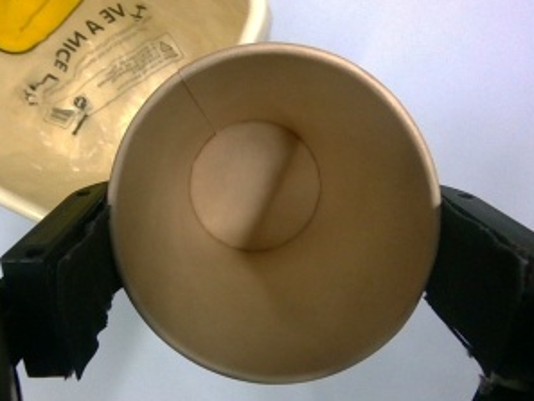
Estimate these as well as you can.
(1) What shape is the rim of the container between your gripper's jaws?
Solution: The rim is round, close to a circle.
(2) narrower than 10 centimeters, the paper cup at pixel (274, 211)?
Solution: Yep
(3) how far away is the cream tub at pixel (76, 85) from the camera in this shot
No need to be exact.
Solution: Roughly 32 centimeters
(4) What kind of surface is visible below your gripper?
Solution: A plain, pale whitish surface
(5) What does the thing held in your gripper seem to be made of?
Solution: Paper or thin card
